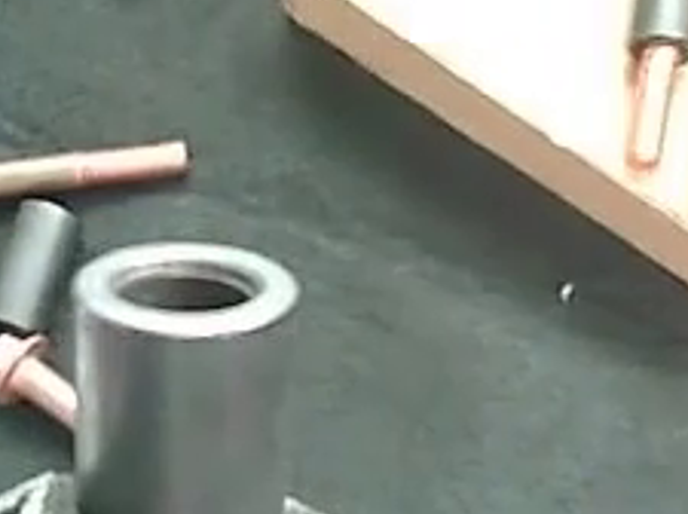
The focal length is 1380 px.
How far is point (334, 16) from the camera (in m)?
0.363
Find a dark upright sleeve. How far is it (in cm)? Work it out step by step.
Pixel: (181, 442)
Edges: (74, 466), (285, 466)
Size in pixels = 285 - 74 = 211 px
Actual size: about 1.9 cm
Depth = focal length * actual size / size in pixels = 1380 * 1.9 / 211 = 12.4 cm
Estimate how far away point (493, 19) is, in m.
0.377
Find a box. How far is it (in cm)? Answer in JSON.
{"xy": [484, 102], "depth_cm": 34.2}
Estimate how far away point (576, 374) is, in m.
0.349
